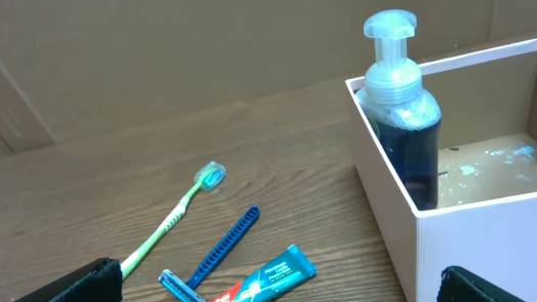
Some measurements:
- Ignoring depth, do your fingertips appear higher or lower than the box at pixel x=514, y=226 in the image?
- Lower
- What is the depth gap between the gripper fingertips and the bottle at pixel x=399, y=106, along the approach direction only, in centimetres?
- About 16.8 centimetres
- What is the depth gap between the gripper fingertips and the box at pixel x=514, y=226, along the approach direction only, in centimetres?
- About 7.1 centimetres
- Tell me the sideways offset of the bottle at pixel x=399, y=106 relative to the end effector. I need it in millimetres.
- 89 millimetres right
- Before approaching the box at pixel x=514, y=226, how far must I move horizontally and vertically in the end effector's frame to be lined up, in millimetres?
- 125 millimetres right; 36 millimetres down
